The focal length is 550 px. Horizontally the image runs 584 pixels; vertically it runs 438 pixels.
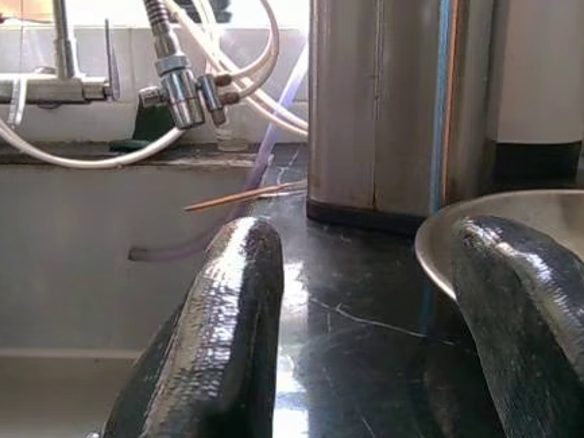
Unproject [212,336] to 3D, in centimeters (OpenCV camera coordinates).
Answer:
(-1.0, 1.4, 6.5)

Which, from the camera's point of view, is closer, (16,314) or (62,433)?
(62,433)

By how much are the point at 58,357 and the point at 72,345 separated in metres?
0.020

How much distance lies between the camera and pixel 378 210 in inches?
12.72

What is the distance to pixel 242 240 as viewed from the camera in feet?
0.289

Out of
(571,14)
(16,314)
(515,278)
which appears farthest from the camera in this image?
(16,314)

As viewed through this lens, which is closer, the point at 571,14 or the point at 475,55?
the point at 475,55

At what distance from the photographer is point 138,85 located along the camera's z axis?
57.9 cm

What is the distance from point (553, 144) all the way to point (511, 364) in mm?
419

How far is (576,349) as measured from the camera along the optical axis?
0.060 metres

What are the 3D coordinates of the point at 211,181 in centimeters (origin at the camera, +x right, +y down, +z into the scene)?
(-8.2, -3.9, 54.6)

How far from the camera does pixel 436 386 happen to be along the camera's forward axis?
181 mm

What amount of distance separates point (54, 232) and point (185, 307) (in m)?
0.555

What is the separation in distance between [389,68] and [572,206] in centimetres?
12.4

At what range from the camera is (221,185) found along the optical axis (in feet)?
1.790

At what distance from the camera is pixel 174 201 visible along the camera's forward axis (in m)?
0.555

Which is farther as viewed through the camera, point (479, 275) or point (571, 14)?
point (571, 14)

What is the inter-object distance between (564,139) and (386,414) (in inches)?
14.10

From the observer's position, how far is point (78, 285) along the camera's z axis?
0.588 meters

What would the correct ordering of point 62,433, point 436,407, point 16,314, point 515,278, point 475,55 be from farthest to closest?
point 16,314, point 62,433, point 475,55, point 436,407, point 515,278

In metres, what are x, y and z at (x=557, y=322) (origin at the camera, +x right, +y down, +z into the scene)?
(0.032, 0.012, 0.063)

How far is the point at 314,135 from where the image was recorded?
13.39 inches

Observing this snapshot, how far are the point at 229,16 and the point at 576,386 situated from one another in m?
0.582
